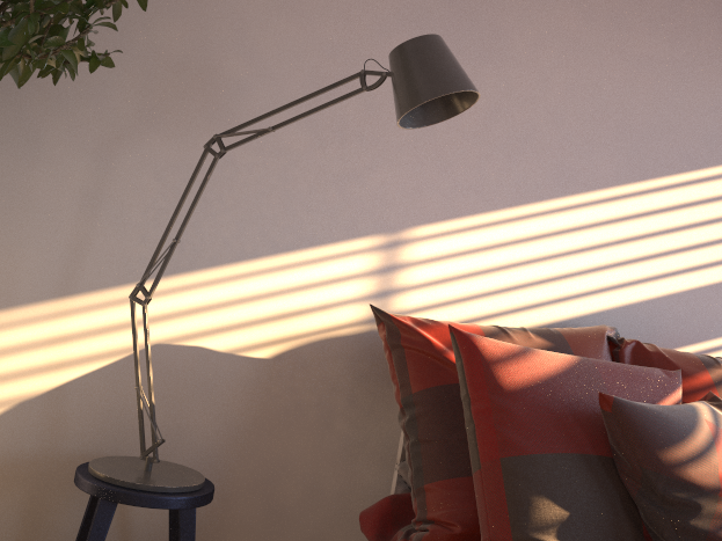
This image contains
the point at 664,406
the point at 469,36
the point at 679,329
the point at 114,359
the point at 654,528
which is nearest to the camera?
the point at 654,528

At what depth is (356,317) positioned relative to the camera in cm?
288

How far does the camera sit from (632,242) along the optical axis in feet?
10.2

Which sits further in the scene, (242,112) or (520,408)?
(242,112)

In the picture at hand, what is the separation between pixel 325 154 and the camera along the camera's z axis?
9.29ft

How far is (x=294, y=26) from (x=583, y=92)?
0.88 metres

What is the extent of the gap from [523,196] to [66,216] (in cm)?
129

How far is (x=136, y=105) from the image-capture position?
2.69 metres

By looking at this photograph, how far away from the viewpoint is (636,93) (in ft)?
10.1

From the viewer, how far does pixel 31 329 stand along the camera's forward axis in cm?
264

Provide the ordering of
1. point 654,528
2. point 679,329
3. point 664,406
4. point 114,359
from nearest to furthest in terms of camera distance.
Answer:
1. point 654,528
2. point 664,406
3. point 114,359
4. point 679,329

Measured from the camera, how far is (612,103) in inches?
121

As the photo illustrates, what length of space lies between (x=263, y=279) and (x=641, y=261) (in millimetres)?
1165

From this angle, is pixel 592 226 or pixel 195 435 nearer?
pixel 195 435

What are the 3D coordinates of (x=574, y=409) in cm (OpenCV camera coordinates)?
(50, 32, 238)

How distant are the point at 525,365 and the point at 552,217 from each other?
29.5 inches

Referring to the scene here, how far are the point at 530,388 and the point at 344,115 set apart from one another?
951mm

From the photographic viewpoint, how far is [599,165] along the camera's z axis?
10.1ft

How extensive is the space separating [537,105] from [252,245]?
3.06 feet

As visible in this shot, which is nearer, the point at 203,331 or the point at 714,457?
the point at 714,457

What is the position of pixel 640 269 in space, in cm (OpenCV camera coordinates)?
(85, 0, 312)

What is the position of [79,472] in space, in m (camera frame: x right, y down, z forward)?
(-0.66, 0.47, 2.40)

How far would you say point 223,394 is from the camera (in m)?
2.79
